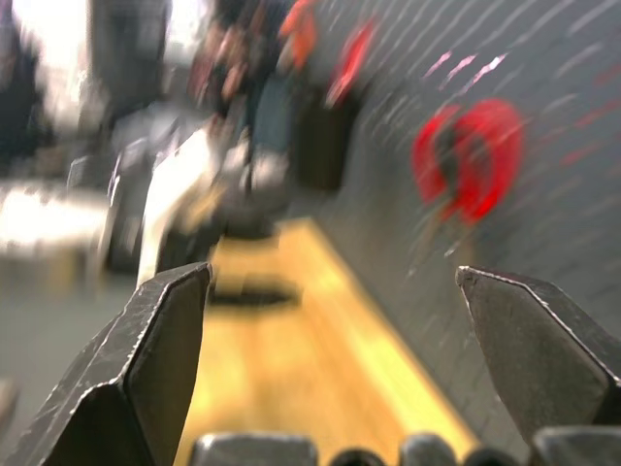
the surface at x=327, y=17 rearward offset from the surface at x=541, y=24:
24.8 cm
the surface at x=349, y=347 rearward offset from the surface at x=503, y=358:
38.1 cm
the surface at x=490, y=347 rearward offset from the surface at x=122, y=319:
2.2 cm
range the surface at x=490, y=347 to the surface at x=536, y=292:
2.1 cm
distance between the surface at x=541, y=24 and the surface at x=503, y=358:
25.0 cm
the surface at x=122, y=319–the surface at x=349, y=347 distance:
42.5 cm
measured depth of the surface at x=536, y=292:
7.7 cm
